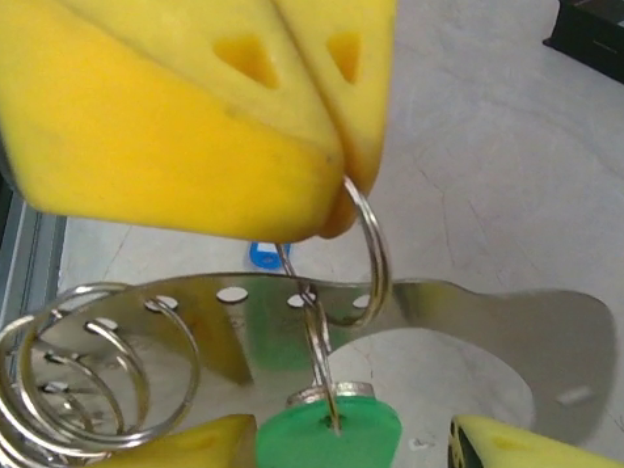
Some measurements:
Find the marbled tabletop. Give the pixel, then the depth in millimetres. column 563, row 168, 336 mm
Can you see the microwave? No.
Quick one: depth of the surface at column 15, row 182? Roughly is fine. 65 mm.
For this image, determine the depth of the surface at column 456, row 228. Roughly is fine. 305 mm.
